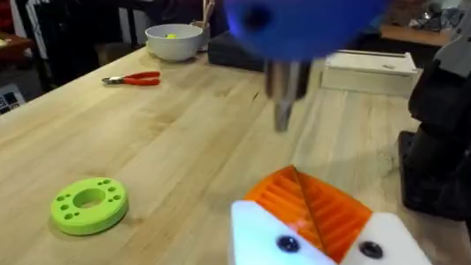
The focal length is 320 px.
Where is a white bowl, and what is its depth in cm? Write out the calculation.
Location: (176, 49)
Edges: (147, 42), (200, 42)
Apparent size = 200 - 147 = 53 px
Real size ≈ 13.7 cm
Depth = focal length * real size / apparent size = 320 * 13.7 / 53 = 82.7 cm
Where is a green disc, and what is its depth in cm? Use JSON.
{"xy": [89, 204], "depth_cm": 41.1}
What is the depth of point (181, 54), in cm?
83.7
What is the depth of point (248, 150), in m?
0.52
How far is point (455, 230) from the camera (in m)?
0.38
